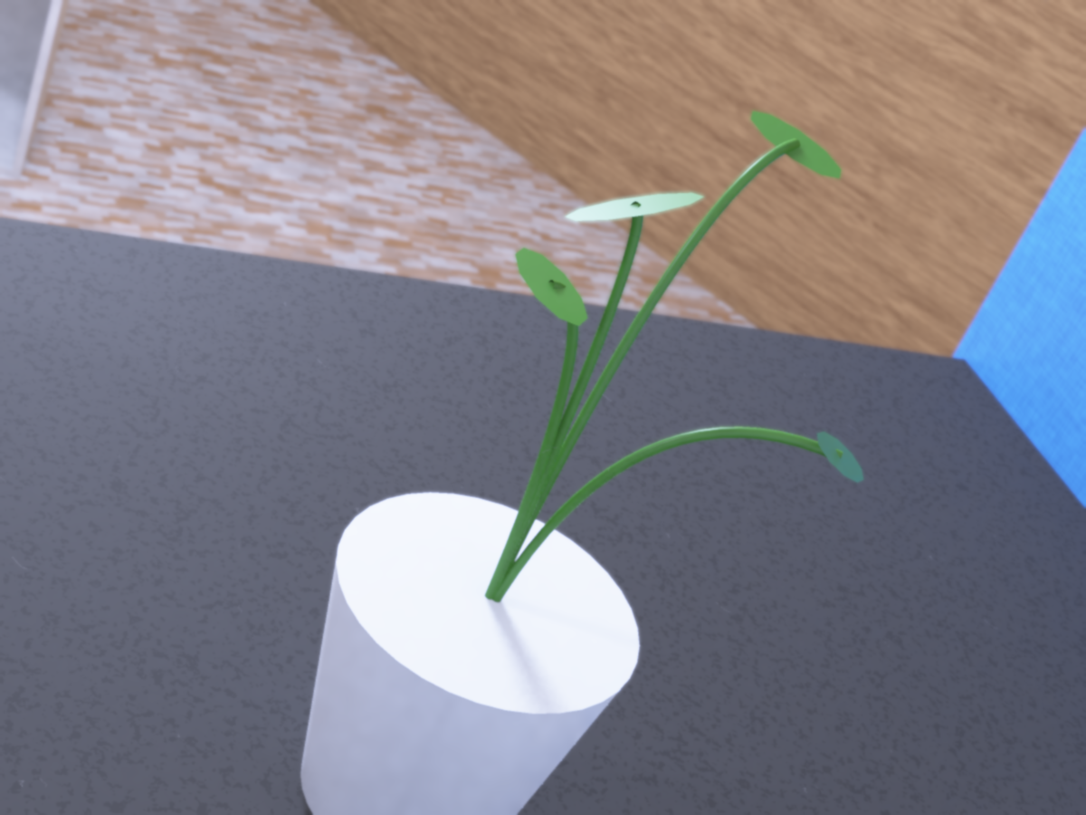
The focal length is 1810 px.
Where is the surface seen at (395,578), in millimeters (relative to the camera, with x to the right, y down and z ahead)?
(-54, 63, 663)

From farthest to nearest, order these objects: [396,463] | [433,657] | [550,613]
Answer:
[396,463] → [550,613] → [433,657]

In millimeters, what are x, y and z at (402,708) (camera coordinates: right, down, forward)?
(-50, 106, 638)

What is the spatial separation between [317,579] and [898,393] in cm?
50.6

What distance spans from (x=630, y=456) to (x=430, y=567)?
3.74 inches

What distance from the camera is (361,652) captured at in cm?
64.1

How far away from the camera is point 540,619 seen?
0.68 m

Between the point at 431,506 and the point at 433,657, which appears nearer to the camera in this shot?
the point at 433,657

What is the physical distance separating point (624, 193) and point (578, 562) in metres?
2.59

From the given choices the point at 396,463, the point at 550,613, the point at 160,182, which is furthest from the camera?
the point at 160,182

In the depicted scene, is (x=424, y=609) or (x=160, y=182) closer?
(x=424, y=609)

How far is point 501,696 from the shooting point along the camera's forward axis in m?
0.63

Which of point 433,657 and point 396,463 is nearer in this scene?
point 433,657

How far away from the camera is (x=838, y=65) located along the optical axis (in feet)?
9.67

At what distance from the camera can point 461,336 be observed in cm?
104.2

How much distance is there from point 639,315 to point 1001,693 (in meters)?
0.42

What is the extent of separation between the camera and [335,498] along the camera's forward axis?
2.865 feet

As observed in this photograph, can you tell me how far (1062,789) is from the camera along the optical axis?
895mm

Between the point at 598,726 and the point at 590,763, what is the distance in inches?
1.00

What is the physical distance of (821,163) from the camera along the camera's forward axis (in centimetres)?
63.4

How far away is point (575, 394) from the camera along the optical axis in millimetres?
624

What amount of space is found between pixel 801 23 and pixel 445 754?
248.8cm

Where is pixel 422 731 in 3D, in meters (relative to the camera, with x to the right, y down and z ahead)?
(-0.043, 0.115, 0.640)
